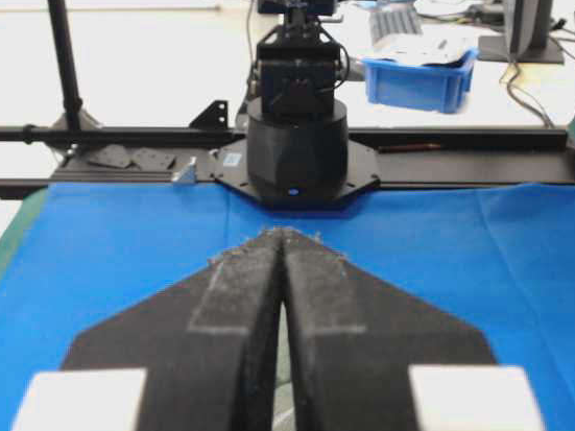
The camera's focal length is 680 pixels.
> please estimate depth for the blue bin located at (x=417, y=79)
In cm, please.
135.3 centimetres
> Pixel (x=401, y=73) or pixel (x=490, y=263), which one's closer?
pixel (x=490, y=263)
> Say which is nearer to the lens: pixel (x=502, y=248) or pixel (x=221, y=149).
pixel (x=502, y=248)
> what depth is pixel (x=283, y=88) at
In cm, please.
74.8 centimetres
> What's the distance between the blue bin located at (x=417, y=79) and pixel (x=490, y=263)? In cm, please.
75.0 centimetres
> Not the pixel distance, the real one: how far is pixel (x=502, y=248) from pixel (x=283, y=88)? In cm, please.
29.0 centimetres
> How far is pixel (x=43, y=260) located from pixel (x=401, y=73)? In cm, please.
90.2 centimetres
